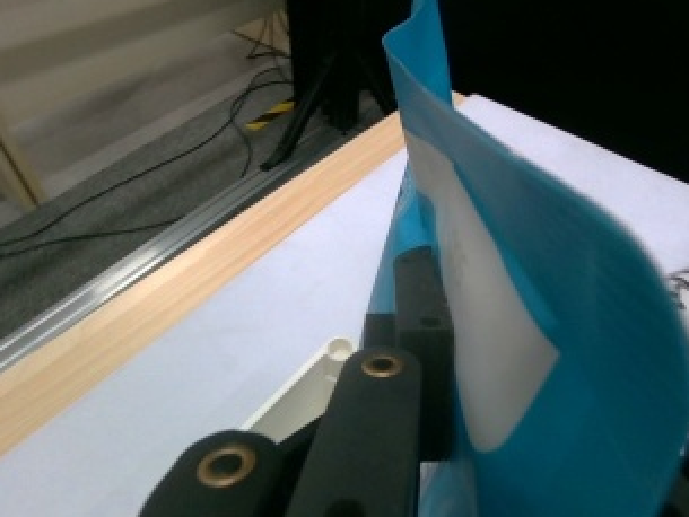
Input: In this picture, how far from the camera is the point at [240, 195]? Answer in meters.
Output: 1.49 meters
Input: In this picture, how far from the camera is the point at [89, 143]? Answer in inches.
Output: 65 inches
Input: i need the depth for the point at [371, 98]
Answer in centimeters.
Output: 177 centimeters
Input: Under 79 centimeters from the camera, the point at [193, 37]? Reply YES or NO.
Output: NO
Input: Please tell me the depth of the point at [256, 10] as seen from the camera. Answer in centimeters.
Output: 175 centimeters
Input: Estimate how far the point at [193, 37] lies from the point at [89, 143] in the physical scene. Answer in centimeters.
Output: 48 centimeters
